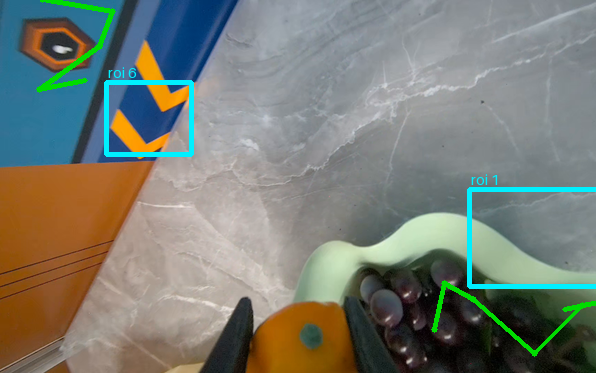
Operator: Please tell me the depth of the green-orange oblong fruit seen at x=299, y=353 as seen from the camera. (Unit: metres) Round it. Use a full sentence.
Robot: By my estimate, the green-orange oblong fruit seen at x=299, y=353 is 0.08 meters from the camera.
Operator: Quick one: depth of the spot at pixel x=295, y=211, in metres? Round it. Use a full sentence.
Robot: The camera is separated from the spot at pixel x=295, y=211 by 0.23 meters.
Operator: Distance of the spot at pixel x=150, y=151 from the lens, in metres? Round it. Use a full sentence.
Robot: The estimated depth of the spot at pixel x=150, y=151 from the camera is 0.35 meters.
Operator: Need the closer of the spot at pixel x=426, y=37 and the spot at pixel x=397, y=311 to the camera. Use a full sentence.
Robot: Comparing the spot at pixel x=426, y=37 with the spot at pixel x=397, y=311, the nearer to the camera is the spot at pixel x=397, y=311.
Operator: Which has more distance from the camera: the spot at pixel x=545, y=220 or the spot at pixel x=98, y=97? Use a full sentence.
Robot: Between the spot at pixel x=98, y=97 and the spot at pixel x=545, y=220, the greater distance from the camera belongs to the spot at pixel x=98, y=97.
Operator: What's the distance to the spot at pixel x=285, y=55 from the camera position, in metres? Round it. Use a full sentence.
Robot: Relative to the camera, the spot at pixel x=285, y=55 sits at a depth of 0.22 meters.
